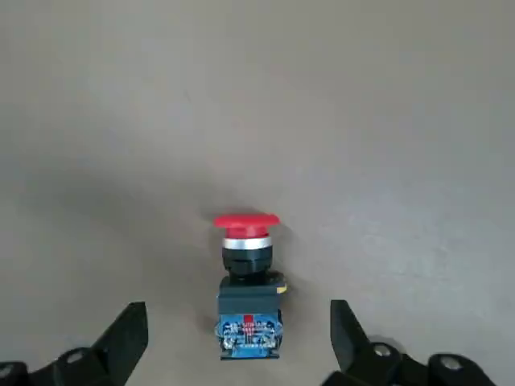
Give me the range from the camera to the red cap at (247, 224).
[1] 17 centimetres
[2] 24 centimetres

[1] 17 centimetres

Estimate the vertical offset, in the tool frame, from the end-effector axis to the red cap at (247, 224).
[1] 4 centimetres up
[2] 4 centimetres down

[1] 4 centimetres up

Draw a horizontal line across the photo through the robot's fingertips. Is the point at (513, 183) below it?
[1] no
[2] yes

[1] no

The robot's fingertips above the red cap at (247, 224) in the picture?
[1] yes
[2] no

[2] no

